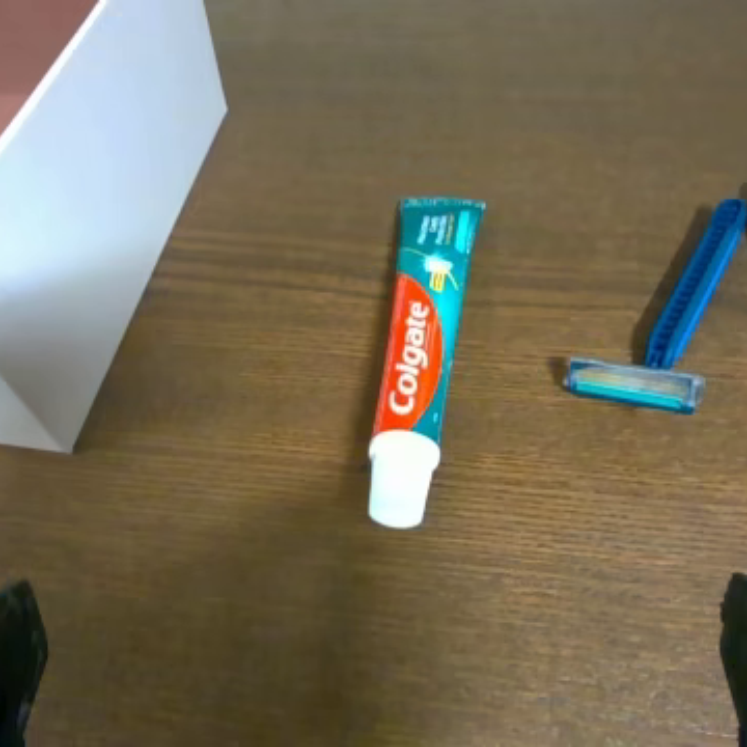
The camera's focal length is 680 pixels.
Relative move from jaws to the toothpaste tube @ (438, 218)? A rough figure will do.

Right: 0.03 meters / up: 0.02 meters / forward: 0.19 meters

